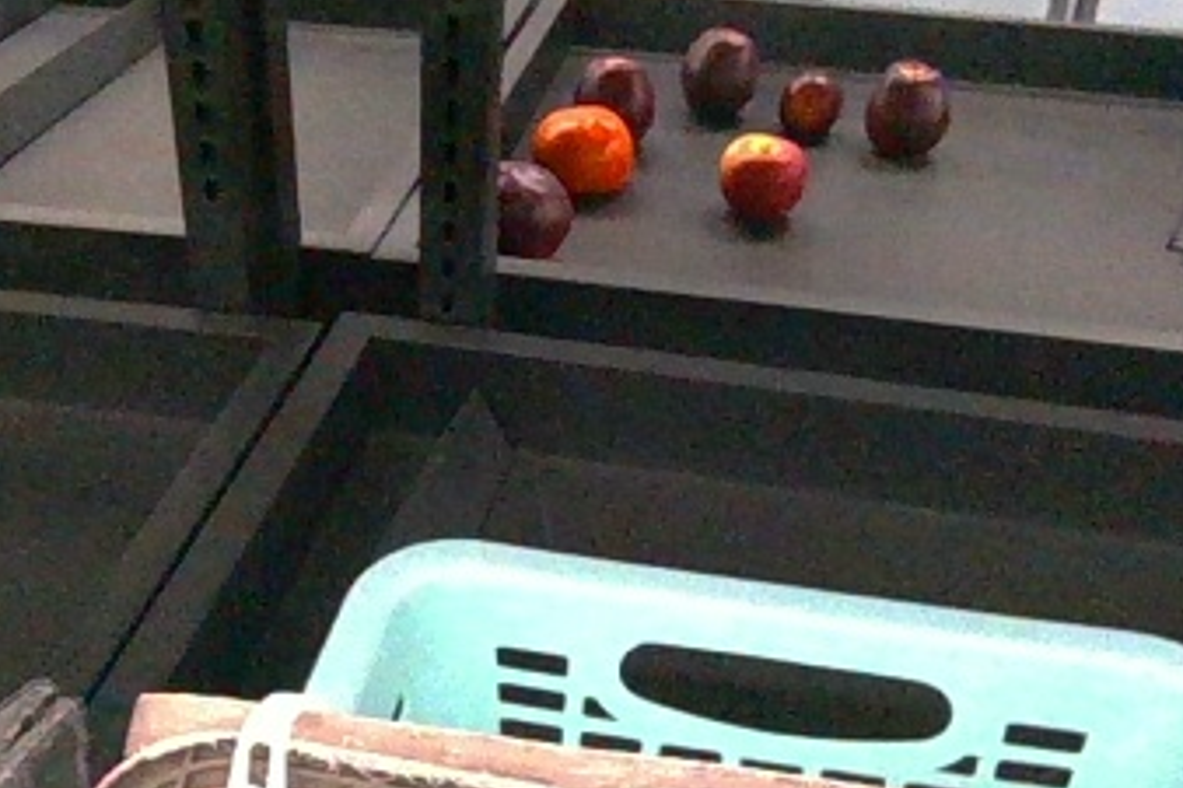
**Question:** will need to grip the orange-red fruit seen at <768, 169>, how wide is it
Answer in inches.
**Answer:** about 2.9in

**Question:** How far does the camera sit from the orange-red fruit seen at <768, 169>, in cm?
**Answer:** about 118.9cm

